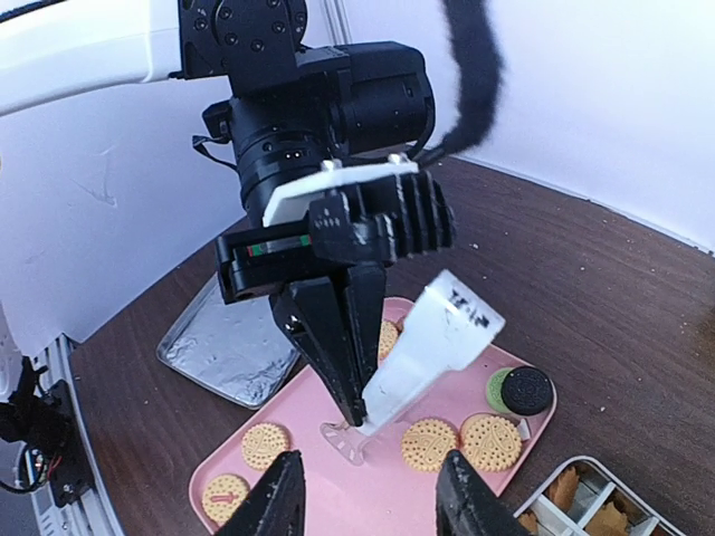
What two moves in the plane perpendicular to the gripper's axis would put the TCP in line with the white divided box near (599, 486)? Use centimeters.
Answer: Right: 18.0 cm, down: 15.6 cm
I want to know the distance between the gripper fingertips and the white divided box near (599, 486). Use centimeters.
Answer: Approximately 24.8 cm
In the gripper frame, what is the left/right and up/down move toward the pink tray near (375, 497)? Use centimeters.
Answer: Right: 0.9 cm, down: 19.8 cm
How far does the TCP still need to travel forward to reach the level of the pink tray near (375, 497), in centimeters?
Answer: Approximately 11.1 cm
